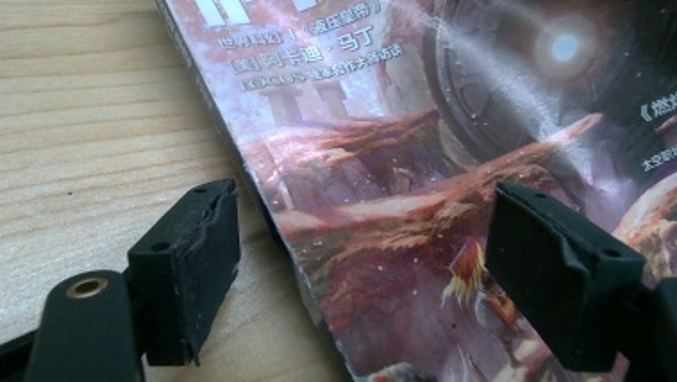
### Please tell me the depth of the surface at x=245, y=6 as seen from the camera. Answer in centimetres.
It's roughly 11.4 centimetres from the lens.

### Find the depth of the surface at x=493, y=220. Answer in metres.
0.092 metres.

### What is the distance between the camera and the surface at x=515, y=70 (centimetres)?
The surface at x=515, y=70 sits about 12.8 centimetres away.

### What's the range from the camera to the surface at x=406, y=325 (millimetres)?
It's 87 millimetres away.

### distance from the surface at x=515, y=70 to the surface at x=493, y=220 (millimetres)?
Close to 63 millimetres.

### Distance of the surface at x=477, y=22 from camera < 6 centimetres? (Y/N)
N.

